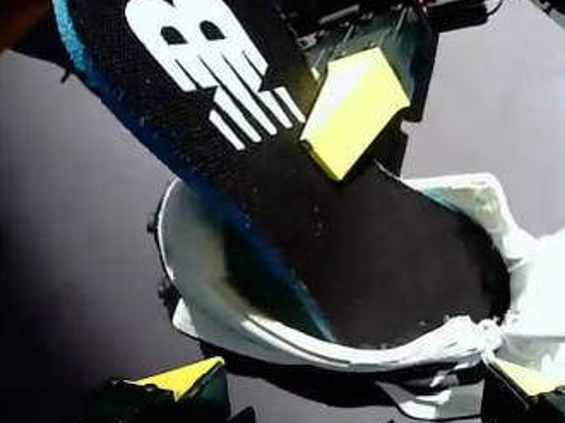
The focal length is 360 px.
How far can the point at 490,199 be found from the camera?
0.132m

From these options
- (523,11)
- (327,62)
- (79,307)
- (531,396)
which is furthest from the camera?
(523,11)

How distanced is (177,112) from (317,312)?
0.071m

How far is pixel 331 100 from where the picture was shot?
0.350 ft

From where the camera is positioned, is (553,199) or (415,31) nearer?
(415,31)

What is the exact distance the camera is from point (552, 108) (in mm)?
377

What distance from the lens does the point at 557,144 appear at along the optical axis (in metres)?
0.346

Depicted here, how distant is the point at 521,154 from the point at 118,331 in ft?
1.290

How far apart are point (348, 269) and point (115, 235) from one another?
16.0 centimetres

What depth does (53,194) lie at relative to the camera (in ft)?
0.699

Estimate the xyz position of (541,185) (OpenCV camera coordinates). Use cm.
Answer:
(26.8, -3.2, 30.7)

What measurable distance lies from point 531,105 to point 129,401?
49.0cm

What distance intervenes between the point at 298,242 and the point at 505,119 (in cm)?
35.5

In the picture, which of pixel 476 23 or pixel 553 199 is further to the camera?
pixel 553 199

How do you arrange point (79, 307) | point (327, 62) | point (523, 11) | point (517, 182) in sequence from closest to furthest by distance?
point (327, 62) → point (79, 307) → point (517, 182) → point (523, 11)

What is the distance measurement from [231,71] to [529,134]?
392mm

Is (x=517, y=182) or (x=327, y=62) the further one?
(x=517, y=182)

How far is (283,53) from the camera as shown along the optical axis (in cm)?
9.7

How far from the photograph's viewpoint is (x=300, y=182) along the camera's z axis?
0.335ft

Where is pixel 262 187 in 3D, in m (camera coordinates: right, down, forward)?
(-0.005, -0.006, 0.091)

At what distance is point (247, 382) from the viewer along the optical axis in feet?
0.628

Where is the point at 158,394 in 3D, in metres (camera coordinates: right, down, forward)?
(-0.033, 0.043, 0.077)

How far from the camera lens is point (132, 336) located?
19.0cm
